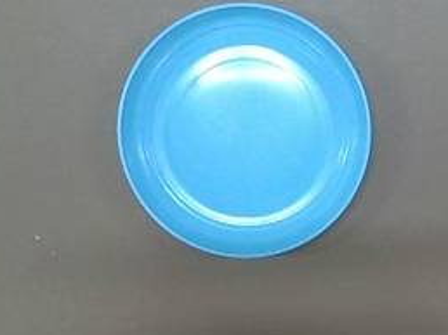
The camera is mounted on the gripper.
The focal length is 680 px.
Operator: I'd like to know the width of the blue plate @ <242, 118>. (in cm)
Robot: 19.6 centimeters
